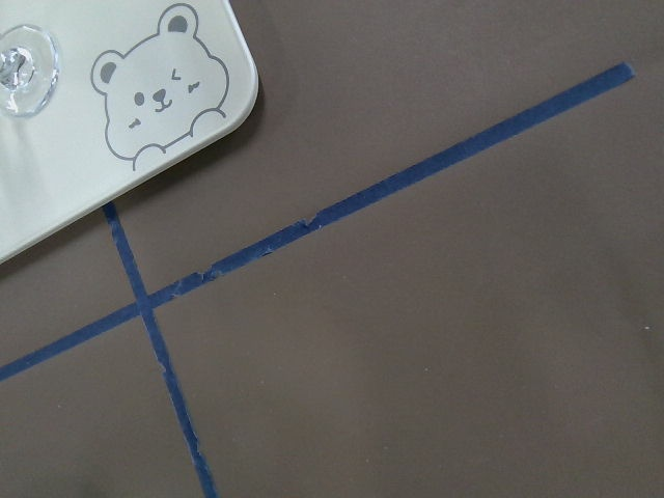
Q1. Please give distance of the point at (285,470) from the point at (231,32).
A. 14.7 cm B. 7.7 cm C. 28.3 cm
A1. C. 28.3 cm

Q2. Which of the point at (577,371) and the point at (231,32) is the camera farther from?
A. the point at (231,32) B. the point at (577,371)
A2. A. the point at (231,32)

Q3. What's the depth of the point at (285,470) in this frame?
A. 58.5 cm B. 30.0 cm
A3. B. 30.0 cm

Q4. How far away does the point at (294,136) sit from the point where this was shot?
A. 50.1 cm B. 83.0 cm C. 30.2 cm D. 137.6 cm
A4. C. 30.2 cm

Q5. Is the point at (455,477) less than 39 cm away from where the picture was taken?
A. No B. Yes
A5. B. Yes

